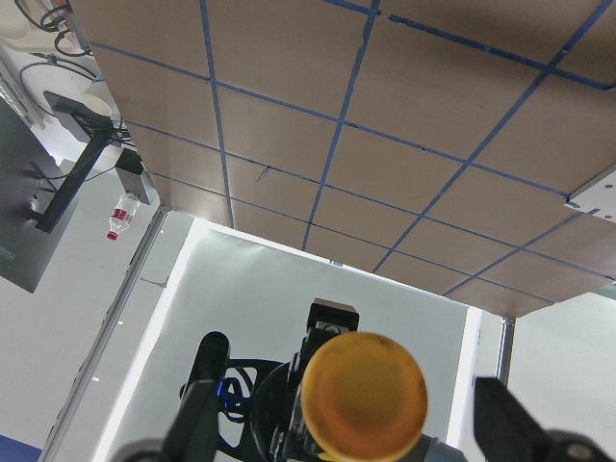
Checking: how far is pixel (247, 46) from my camera right now (m)? Just the number. Answer: 0.695
how far apart pixel (29, 352) and pixel (338, 137)
(Unit: m) Just the number. Answer: 2.236
Tell me the distance from the camera to pixel (531, 144). (Unit: m) Just the number. Answer: 0.714
